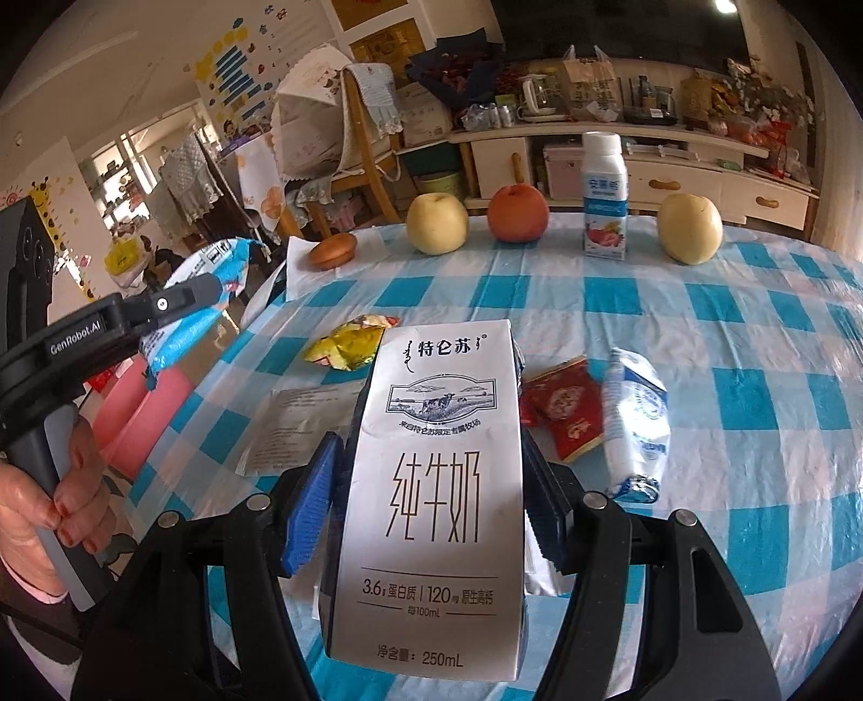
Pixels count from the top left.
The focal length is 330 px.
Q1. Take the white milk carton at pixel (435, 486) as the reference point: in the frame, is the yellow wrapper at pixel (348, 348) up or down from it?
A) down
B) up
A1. B)

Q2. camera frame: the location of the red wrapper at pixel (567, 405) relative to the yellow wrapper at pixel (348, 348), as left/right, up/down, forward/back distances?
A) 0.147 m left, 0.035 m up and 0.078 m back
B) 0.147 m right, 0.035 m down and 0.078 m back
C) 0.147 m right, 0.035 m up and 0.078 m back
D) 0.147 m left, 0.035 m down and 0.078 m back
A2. B)

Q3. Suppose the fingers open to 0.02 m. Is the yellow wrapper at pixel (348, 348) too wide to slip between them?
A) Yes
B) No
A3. A)

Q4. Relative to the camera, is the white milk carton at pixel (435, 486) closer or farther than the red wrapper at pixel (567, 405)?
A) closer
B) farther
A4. A)

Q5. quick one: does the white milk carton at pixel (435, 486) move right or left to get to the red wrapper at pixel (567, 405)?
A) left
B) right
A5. B)

